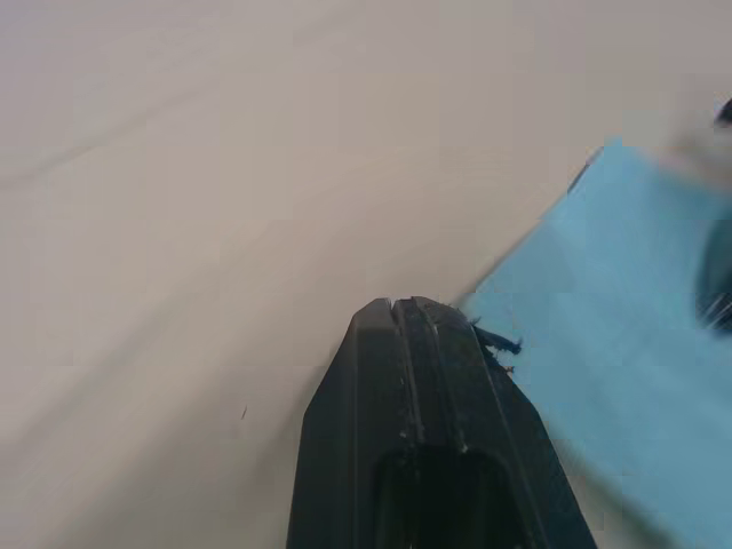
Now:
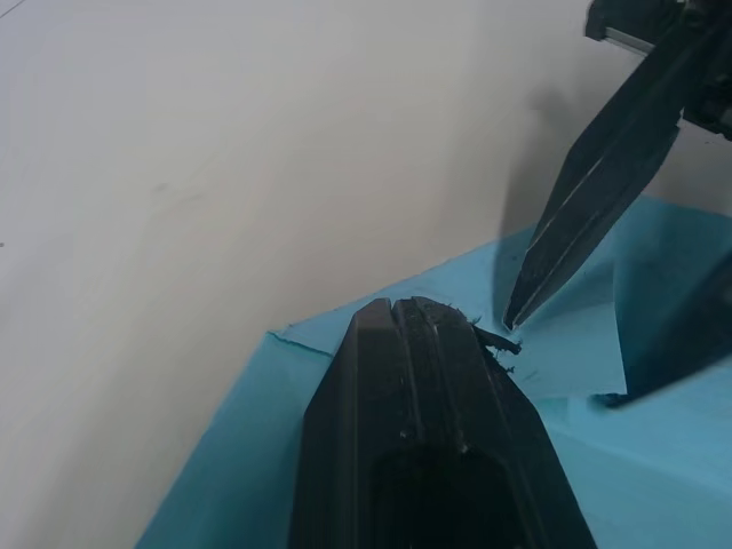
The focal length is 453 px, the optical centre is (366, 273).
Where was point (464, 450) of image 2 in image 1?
on the gripper
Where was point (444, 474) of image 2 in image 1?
on the gripper
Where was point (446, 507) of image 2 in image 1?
on the gripper
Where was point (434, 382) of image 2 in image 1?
on the gripper
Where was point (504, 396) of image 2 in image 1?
on the gripper
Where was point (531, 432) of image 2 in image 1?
on the gripper
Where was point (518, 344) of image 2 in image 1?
on the gripper
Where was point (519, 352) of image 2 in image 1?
on the gripper
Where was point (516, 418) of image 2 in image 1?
on the gripper
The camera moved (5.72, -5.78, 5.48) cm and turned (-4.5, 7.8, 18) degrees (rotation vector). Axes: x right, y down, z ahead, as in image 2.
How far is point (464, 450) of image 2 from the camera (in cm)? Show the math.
Match in image 1: it moves with the camera, so can't triangulate
Depth ≈ 5.6 cm
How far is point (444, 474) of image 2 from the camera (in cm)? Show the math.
Match in image 1: it moves with the camera, so can't triangulate
Depth ≈ 5.5 cm
